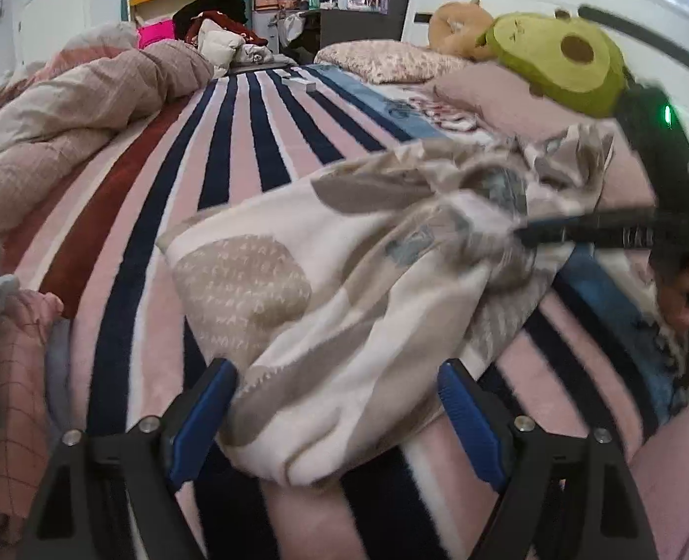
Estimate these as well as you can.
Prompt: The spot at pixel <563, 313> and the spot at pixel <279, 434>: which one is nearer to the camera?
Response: The spot at pixel <279, 434>

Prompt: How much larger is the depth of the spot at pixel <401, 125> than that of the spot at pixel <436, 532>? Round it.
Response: Approx. 14 inches

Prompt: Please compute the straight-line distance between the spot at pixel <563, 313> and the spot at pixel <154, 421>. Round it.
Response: Approx. 10 inches

